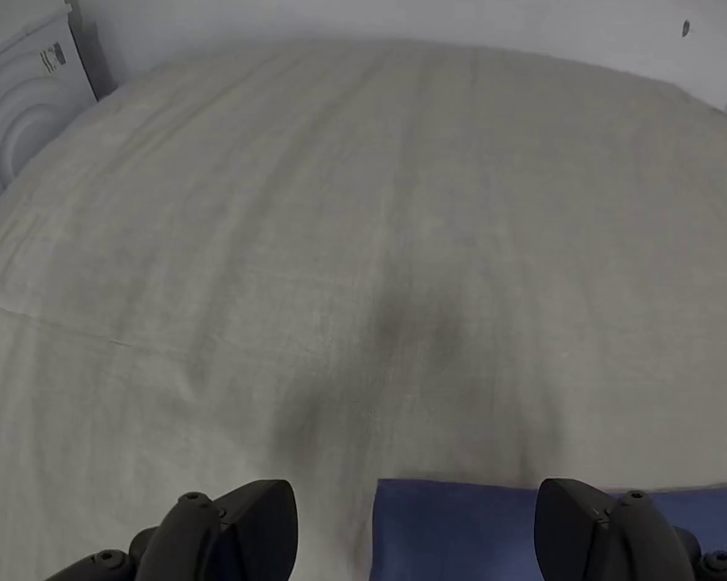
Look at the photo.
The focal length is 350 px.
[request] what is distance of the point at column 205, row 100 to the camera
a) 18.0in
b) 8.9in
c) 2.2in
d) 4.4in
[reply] a) 18.0in
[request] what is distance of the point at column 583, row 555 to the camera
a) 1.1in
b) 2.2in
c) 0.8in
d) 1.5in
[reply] b) 2.2in
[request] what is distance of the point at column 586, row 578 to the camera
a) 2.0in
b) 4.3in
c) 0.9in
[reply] a) 2.0in
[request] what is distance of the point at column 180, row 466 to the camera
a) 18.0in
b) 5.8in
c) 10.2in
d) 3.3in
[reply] b) 5.8in
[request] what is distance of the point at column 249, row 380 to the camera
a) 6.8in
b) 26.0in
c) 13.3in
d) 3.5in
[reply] a) 6.8in
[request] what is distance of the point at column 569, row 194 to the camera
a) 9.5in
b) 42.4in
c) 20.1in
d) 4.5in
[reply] a) 9.5in
